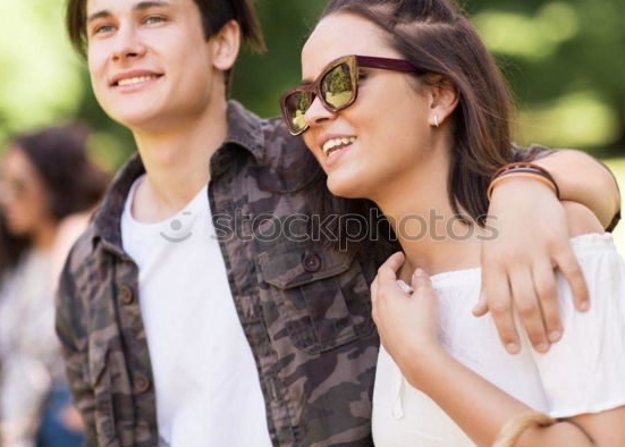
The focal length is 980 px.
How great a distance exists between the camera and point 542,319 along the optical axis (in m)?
2.10

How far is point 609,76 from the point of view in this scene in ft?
85.0

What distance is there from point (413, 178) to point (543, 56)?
23.6 m

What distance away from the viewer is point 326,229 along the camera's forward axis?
9.37 ft

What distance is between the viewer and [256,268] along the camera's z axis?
115 inches

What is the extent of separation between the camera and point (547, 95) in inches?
1012

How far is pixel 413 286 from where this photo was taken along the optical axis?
2380mm

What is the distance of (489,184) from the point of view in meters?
2.45

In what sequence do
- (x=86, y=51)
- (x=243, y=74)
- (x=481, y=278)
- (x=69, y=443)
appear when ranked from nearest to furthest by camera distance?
(x=481, y=278)
(x=86, y=51)
(x=69, y=443)
(x=243, y=74)

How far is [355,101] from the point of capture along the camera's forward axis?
7.84ft

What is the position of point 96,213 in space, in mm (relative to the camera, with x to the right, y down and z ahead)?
(-708, -32, 3230)

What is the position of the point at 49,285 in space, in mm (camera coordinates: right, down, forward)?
(-1202, 283, 4493)

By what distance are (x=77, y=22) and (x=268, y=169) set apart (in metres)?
0.90

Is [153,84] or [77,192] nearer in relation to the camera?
[153,84]

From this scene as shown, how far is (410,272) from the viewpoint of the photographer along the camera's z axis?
2.58 metres

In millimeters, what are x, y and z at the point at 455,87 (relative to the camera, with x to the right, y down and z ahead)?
(364, -345, 2490)

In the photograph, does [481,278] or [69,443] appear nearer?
[481,278]

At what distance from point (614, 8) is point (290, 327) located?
24118 mm

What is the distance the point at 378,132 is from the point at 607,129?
3055cm

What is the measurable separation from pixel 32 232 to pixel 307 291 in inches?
87.3

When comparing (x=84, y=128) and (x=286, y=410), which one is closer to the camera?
(x=286, y=410)

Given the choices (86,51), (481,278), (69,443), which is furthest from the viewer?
(69,443)

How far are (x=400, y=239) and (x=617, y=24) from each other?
24.1 metres
